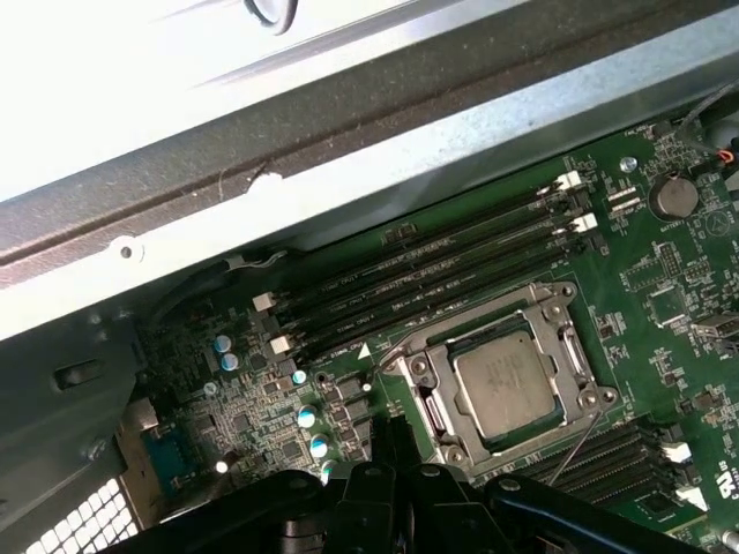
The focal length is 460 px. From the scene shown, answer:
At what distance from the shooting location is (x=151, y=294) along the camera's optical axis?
0.153m

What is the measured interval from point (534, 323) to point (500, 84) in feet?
0.541

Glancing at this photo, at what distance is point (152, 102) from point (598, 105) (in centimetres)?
23.8

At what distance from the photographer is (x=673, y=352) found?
0.228 metres

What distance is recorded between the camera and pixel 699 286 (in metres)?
0.228

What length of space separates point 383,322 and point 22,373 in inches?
5.57

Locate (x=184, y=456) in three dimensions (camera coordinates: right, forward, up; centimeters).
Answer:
(-8.6, 21.4, -8.1)

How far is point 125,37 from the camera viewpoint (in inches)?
9.48

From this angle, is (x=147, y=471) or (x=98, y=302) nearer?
(x=98, y=302)

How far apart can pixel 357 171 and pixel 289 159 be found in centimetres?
1.0

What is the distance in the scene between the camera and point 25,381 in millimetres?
115

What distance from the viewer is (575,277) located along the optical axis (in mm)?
226

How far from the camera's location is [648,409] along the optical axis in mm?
227

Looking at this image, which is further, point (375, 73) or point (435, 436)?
point (435, 436)

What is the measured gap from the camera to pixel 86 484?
0.163 meters

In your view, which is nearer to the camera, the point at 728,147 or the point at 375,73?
the point at 375,73

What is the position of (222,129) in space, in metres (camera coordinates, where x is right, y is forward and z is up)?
(-0.021, 0.067, 0.023)
